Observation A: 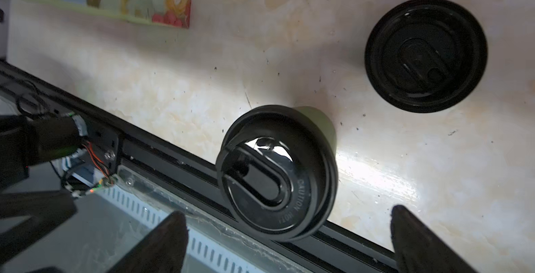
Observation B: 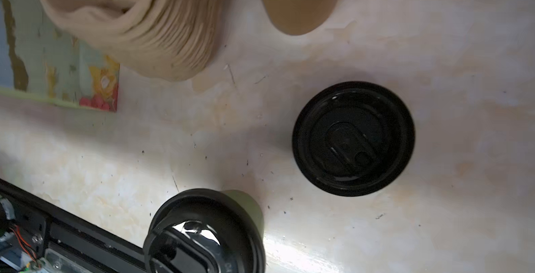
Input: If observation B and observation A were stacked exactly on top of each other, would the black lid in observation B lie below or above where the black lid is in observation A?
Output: Below.
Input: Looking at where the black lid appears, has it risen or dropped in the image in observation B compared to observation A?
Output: Dropped.
